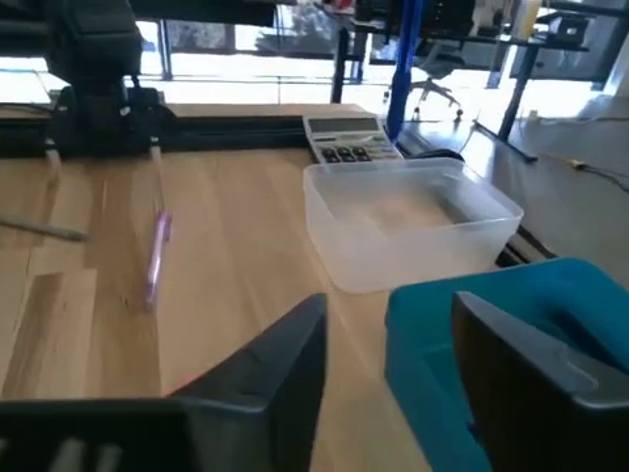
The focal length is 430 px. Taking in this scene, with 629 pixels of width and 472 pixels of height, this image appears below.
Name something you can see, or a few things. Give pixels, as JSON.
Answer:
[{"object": "clear bin", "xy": [406, 224]}]

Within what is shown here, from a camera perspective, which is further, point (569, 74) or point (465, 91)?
point (569, 74)

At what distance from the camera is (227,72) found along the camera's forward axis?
137.36 inches

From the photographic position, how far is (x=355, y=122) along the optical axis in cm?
60.7

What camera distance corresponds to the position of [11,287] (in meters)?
0.343

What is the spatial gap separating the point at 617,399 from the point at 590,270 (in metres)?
0.312

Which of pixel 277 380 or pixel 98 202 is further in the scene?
pixel 98 202

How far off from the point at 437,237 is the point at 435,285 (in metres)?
0.073

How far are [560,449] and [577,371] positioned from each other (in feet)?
0.040

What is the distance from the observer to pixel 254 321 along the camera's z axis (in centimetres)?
33.1

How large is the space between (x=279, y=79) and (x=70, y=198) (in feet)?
10.878

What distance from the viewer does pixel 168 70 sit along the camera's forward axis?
346.8cm

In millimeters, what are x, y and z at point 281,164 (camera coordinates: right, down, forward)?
(-41, -92, 553)

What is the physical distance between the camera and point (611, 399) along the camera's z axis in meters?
0.054

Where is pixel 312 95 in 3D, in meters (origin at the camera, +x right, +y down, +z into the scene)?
(-0.007, -1.104, 3.351)

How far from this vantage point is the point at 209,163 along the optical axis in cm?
53.9

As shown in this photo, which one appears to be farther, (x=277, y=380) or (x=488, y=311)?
(x=488, y=311)

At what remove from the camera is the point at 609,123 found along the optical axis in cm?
372.0
